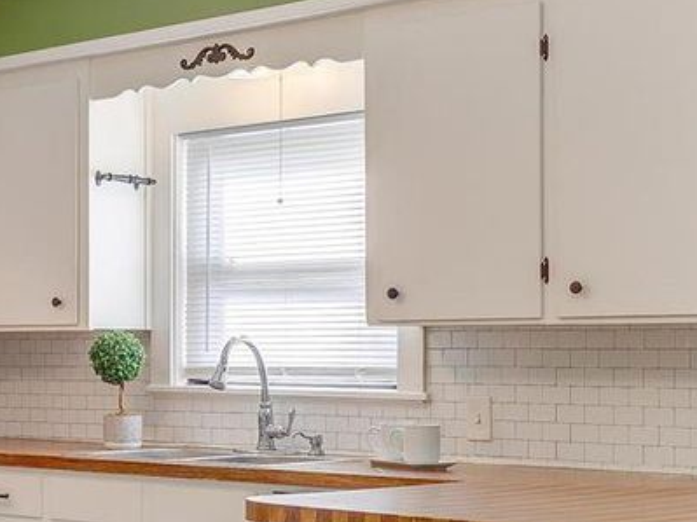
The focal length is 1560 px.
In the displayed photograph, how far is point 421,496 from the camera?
3189mm

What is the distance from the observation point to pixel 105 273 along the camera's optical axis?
17.0 feet

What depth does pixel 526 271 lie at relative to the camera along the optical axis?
13.3ft

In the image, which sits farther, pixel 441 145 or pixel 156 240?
pixel 156 240

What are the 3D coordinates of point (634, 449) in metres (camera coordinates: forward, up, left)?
(4.18, -0.50, -0.75)

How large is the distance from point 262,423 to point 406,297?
31.5 inches

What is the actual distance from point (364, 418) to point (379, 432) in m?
0.15

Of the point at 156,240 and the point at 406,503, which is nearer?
the point at 406,503

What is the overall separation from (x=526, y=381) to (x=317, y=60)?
1.10 meters

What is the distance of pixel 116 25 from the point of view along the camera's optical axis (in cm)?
505

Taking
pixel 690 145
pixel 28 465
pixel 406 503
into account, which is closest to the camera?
pixel 406 503

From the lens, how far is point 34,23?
5295mm

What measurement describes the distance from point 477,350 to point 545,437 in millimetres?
332

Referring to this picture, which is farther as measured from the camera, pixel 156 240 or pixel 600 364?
pixel 156 240

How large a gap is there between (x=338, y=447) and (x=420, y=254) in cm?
84

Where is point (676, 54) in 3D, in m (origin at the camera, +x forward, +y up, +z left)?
(3.83, 0.49, -0.78)

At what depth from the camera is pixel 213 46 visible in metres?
4.80

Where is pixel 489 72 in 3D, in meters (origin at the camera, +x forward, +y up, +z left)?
(4.13, 0.49, -0.36)

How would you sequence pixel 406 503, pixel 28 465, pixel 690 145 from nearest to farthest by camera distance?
pixel 406 503 → pixel 690 145 → pixel 28 465

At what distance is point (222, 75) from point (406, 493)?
1.89 meters

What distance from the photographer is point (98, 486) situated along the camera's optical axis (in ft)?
14.9

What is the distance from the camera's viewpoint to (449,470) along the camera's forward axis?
423 cm

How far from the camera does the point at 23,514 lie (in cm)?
475
